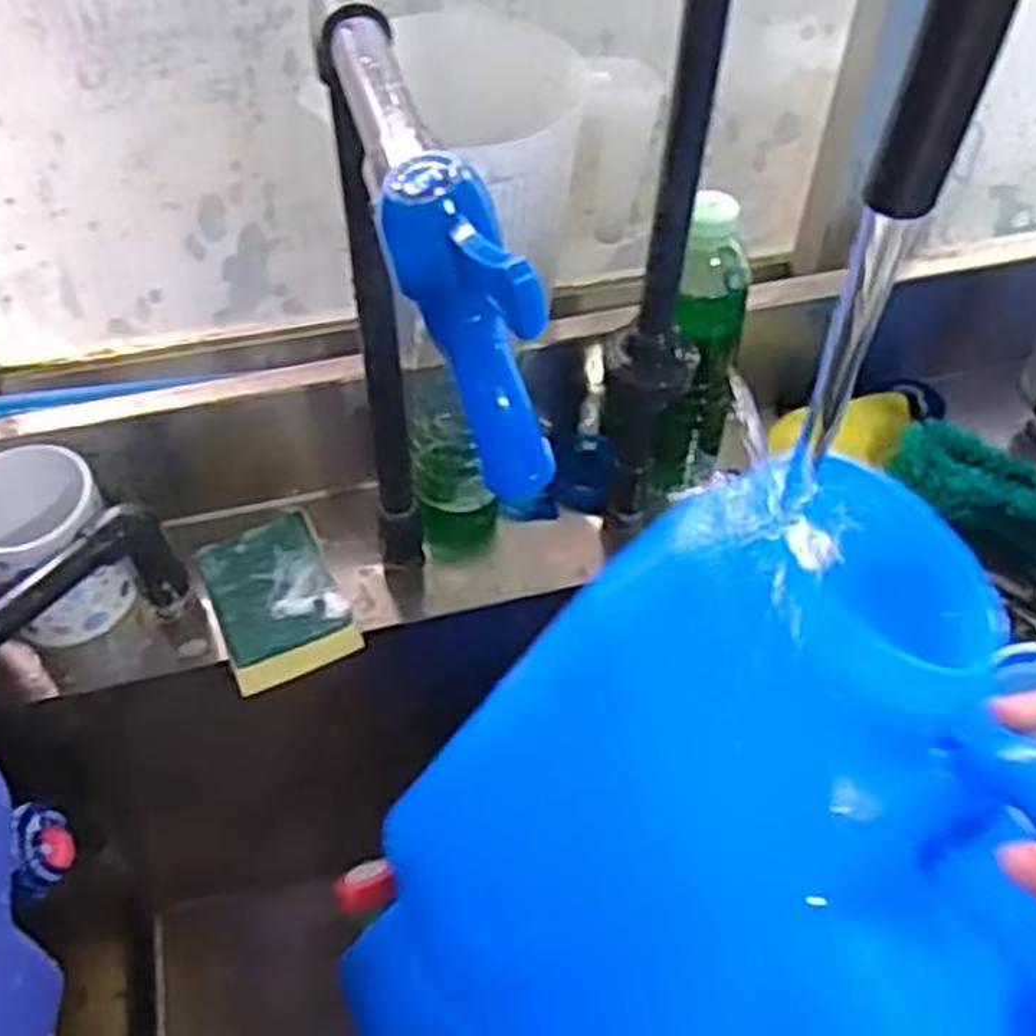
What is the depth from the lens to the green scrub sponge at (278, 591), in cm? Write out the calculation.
Opposite edges: (244, 532), (306, 675)
Physical size across the view ≈ 9.5 cm
Size in the image = √((306 − 244)² + (675 − 532)²) = 156 px
Focal length ≈ 1030 px
Depth = focal length × physical size ÷ size in the image = 1030 × 9.5 ÷ 156 = 62.7 cm
